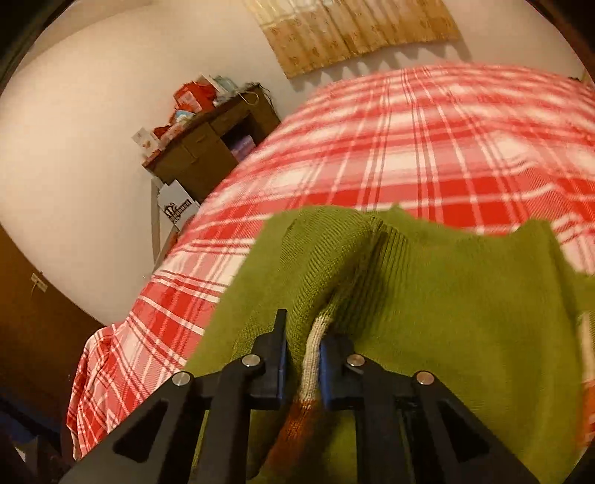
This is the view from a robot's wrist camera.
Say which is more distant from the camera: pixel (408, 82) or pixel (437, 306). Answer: Pixel (408, 82)
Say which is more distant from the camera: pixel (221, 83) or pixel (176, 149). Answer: Pixel (221, 83)
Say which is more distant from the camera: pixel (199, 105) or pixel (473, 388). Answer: Pixel (199, 105)
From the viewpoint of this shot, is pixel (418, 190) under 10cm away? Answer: Nope
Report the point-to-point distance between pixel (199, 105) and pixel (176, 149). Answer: About 69.5cm
